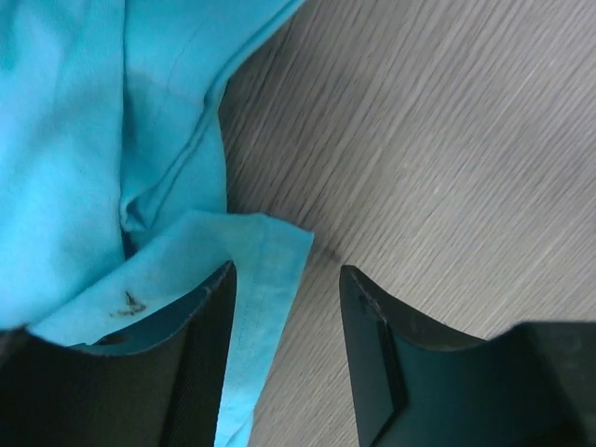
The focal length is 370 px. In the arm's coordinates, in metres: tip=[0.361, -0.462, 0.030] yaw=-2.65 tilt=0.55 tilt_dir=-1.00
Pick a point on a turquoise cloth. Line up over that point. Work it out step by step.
Turquoise cloth: at (113, 88)
Spot straight below the gripper: (291, 266)
Error right in the image ≈ -0.054 m
Error up in the image ≈ 0.069 m
Image right, in the arm's axes = (cos(yaw), sin(yaw)) = (cos(-2.65), sin(-2.65)) = (-0.882, -0.472)
Image up, in the arm's axes = (-sin(yaw), cos(yaw)) = (0.472, -0.882)
Move = error right × image right + error up × image up = -0.054 × (-0.882, -0.472) + 0.069 × (0.472, -0.882) = (0.080, -0.035) m
Target = tip + move = (0.361, -0.462) + (0.080, -0.035) = (0.441, -0.497) m
Length of the move = √(0.080² + (-0.035)²) = 0.087 m
Lined up already (within 0.02 m)? 0.087 ≥ 0.02, so no
